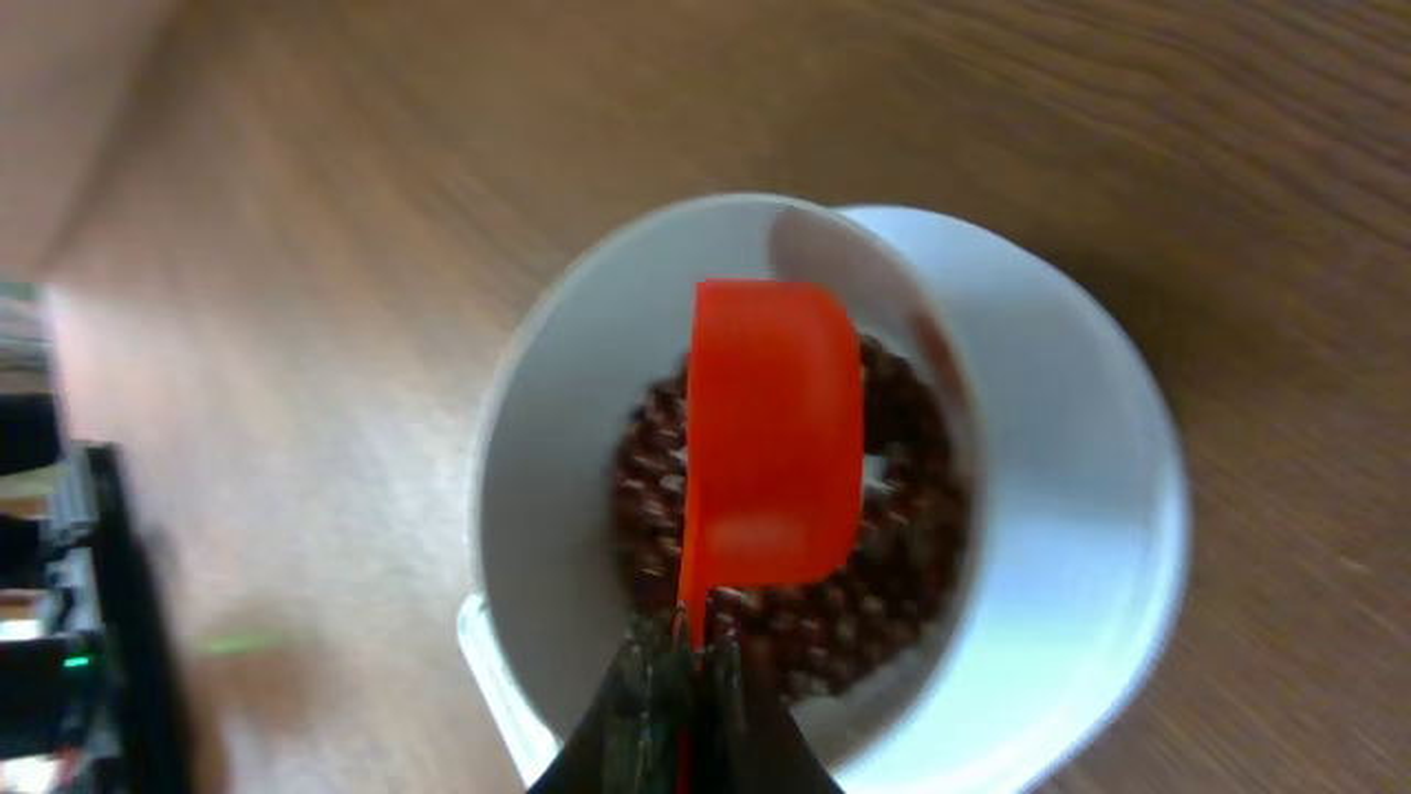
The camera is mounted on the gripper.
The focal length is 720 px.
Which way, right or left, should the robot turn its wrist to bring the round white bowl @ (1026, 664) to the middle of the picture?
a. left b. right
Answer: b. right
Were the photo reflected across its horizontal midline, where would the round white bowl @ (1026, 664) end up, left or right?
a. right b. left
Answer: a. right
